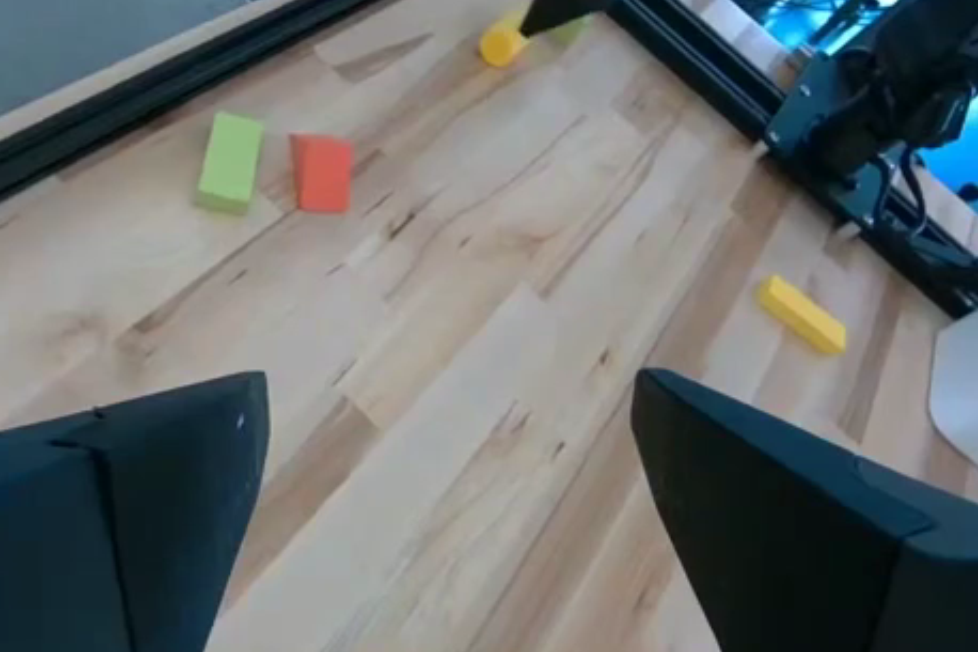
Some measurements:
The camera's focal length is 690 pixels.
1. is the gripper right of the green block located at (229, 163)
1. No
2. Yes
2. Yes
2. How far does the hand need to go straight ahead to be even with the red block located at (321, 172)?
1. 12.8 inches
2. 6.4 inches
1. 12.8 inches
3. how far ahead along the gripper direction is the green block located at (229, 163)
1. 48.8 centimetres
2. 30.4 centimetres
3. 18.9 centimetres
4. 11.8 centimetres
2. 30.4 centimetres
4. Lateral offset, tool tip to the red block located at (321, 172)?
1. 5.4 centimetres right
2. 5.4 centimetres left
2. 5.4 centimetres left
